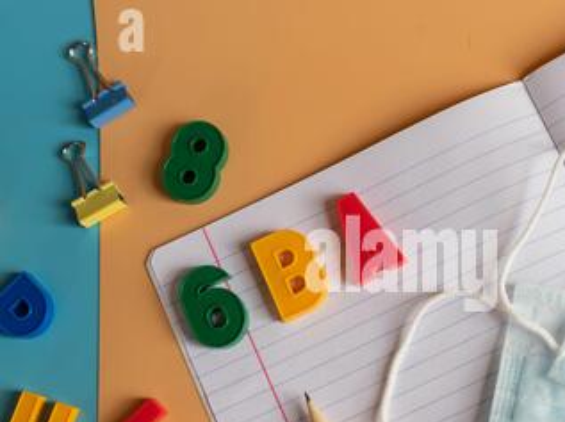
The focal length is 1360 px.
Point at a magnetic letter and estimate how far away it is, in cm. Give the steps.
Location: (291, 273)
Edge pixels: (273, 232), (309, 312)
Size in pixels = √((309 − 273)² + (312 − 232)²) = 88 px
Actual size ≈ 3.5 cm
Distance from the camera = focal length × actual size ÷ size in pixels = 1360 × 3.5 ÷ 88 = 54.1 cm
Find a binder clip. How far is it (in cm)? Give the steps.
Location: (98, 88)
Edge pixels: (77, 41), (114, 118)
Size in pixels = √((114 − 77)² + (118 − 41)²) = 85 px
Actual size ≈ 3.5 cm
Distance from the camera = focal length × actual size ÷ size in pixels = 1360 × 3.5 ÷ 85 = 56.0 cm
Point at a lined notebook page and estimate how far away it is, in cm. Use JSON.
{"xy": [364, 326], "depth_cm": 54.0}
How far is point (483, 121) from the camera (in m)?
0.542
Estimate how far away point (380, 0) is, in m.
0.559
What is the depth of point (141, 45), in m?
0.565
